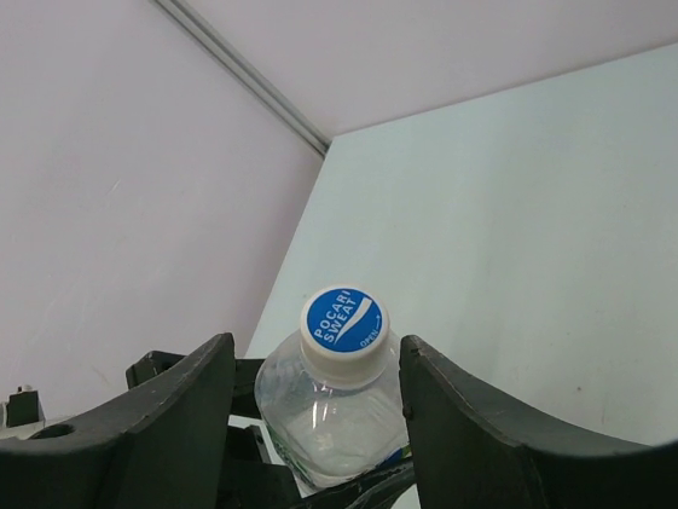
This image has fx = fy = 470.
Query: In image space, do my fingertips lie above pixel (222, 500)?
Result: Yes.
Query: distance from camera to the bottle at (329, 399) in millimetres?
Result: Approx. 172mm.
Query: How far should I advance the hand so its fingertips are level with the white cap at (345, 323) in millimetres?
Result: Approx. 11mm.
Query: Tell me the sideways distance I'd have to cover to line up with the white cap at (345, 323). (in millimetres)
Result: Right: 10mm.
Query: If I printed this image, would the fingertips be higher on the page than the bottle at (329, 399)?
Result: Yes.
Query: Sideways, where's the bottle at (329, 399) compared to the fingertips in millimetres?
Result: Right: 5mm.
